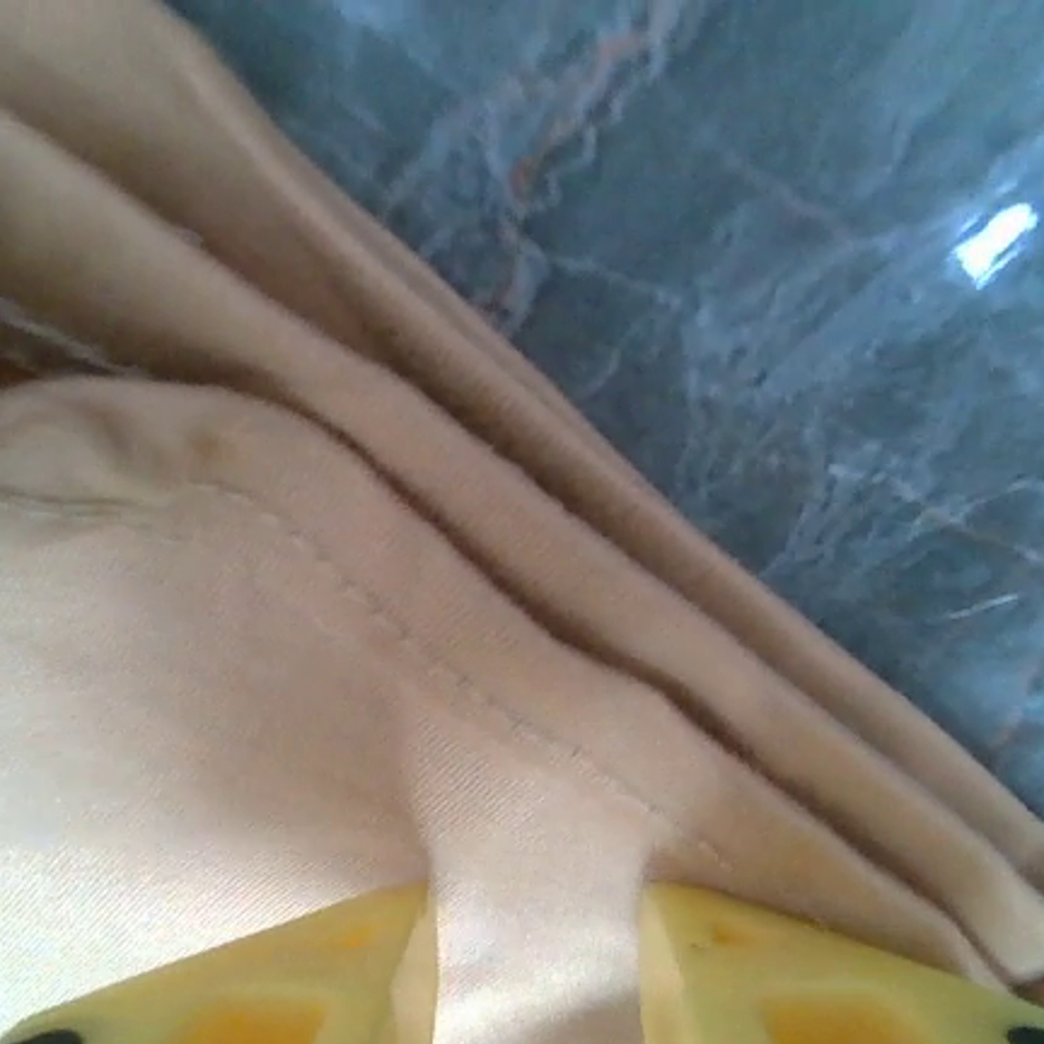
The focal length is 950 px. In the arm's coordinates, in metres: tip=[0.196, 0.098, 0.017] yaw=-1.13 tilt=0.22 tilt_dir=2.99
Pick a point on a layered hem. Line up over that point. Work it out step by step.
Layered hem: pixel (718, 656)
Where the gripper would land: (538, 927)
Offset right in the picture: about 0.013 m
Offset up in the picture: about 0.036 m
Picture right, in the arm's axes = (cos(yaw), sin(yaw)) = (cos(-1.13), sin(-1.13)) = (0.427, -0.904)
Picture up, in the arm's axes = (-sin(yaw), cos(yaw)) = (0.904, 0.427)
Move = offset right * picture right + offset up * picture up = 0.013 * (0.427, -0.904) + 0.036 * (0.904, 0.427) = (0.038, 0.004) m
Goal = tip + move = (0.196, 0.098) + (0.038, 0.004) = (0.234, 0.102) m
Distance to move = sqrt(0.038^2 + 0.004^2) = 0.038 m
Lined up before moving (within 0.02 m)? 0.038 >= 0.02, so no
